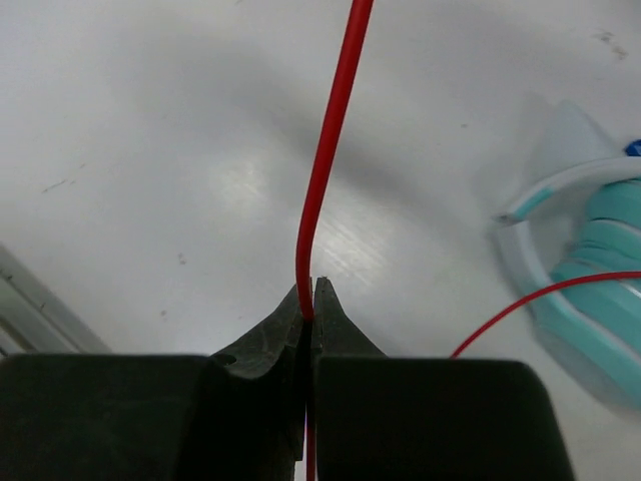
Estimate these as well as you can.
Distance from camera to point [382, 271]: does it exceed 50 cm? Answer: No
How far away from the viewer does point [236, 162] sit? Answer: 29.2 cm
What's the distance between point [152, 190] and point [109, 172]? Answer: 4.1 cm
